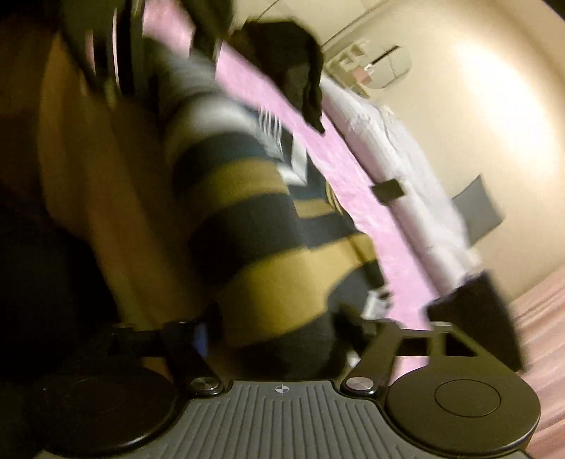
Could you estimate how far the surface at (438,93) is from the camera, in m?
1.562 m.

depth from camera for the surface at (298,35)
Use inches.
23.5 in.

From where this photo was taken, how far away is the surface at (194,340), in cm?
7.9 cm.

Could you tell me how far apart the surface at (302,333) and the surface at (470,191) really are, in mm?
2101 mm.

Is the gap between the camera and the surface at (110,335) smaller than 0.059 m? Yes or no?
No.

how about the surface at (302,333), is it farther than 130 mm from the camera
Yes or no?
No.

